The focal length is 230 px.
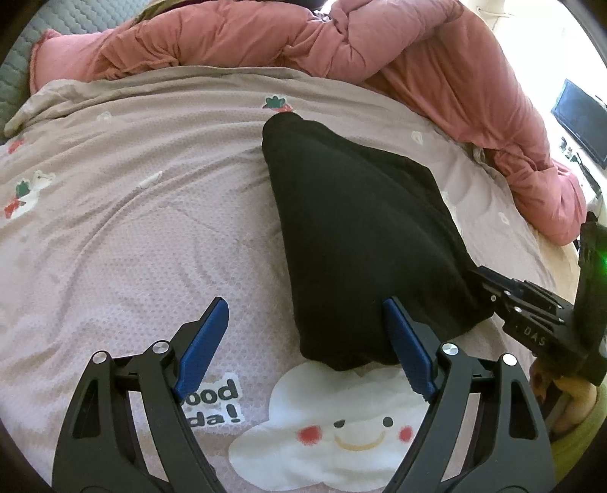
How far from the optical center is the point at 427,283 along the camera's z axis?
0.131 metres

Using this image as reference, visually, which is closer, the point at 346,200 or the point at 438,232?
the point at 346,200

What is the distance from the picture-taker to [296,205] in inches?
5.81

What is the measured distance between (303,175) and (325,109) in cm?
29.2

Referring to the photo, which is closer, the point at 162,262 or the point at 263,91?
the point at 162,262

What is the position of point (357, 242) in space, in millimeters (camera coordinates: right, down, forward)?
(30, 0, 130)

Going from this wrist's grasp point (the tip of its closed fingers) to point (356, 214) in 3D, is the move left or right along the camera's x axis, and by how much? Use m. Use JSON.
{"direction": "right", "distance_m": 0.033}

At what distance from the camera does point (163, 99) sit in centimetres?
28.9

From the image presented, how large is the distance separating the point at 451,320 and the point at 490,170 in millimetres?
550

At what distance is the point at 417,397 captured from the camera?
12.5cm

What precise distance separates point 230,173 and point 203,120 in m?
0.115

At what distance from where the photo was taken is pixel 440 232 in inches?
6.90

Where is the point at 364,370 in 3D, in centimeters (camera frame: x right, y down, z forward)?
(4.0, 8.6, 13.6)

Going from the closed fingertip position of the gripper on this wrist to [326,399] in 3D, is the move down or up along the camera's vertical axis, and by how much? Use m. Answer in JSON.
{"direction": "down", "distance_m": 0.060}

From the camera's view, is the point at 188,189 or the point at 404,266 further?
the point at 188,189

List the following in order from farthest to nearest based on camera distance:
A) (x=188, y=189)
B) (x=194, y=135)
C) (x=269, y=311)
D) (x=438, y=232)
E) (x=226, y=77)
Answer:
(x=226, y=77), (x=194, y=135), (x=188, y=189), (x=438, y=232), (x=269, y=311)

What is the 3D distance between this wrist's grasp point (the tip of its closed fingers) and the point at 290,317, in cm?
2.8

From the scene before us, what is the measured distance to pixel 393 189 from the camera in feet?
0.589

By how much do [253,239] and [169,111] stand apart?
269 mm

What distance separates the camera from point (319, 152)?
0.178m

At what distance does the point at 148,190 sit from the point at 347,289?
20.6 centimetres

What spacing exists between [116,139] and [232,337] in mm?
289

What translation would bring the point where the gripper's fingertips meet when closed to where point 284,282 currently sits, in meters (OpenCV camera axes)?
(-0.014, -0.005, 0.038)

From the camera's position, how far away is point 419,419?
114mm

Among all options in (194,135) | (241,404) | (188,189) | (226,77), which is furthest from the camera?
(226,77)

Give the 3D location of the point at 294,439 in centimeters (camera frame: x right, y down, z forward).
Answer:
(-0.5, 11.2, 9.8)

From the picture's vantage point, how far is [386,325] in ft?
0.341
